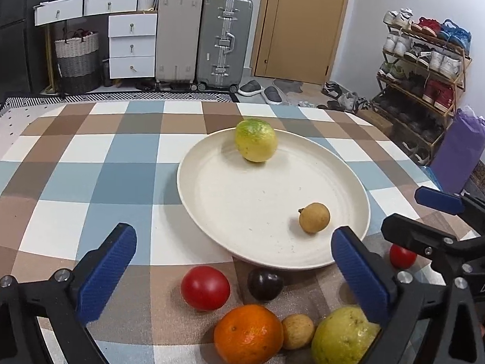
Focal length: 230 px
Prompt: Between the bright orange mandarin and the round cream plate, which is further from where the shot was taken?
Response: the round cream plate

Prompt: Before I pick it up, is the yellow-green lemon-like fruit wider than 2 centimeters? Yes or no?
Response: yes

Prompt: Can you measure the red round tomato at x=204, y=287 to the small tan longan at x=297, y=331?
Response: 6.5 centimeters

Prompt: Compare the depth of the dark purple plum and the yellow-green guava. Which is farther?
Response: the dark purple plum

